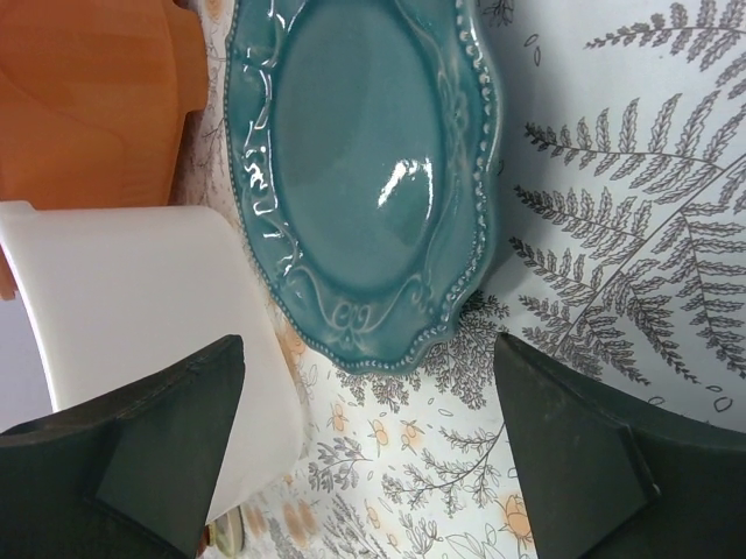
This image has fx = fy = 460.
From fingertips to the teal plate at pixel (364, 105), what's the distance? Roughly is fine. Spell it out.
one hundred five millimetres
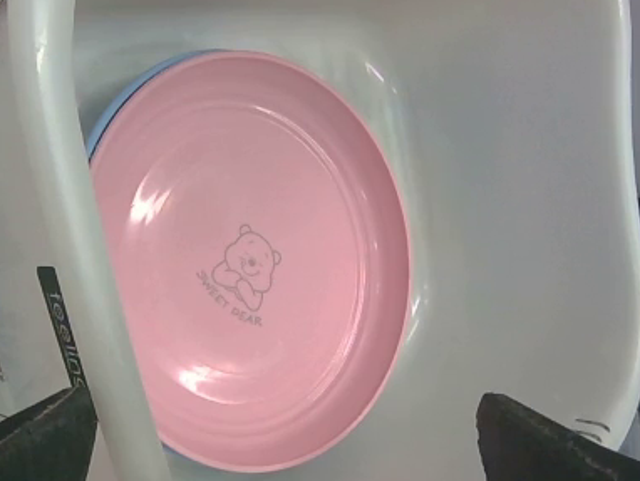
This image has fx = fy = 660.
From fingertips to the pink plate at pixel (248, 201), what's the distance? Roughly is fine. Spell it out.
two hundred millimetres
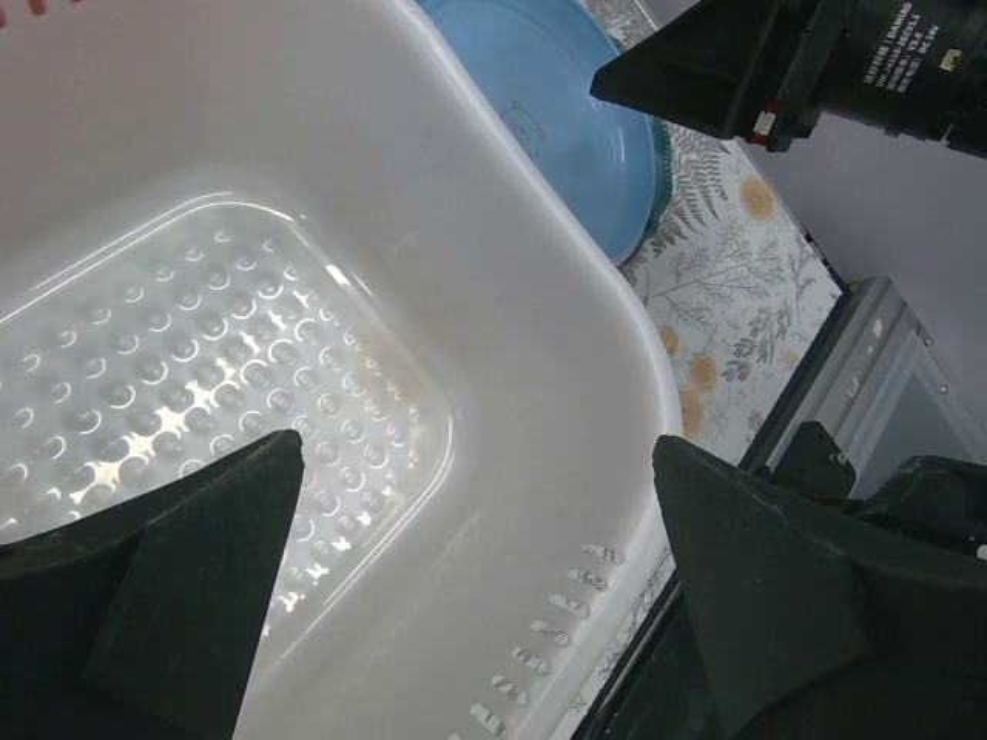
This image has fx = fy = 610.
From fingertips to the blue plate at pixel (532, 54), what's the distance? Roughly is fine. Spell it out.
three hundred thirty-three millimetres
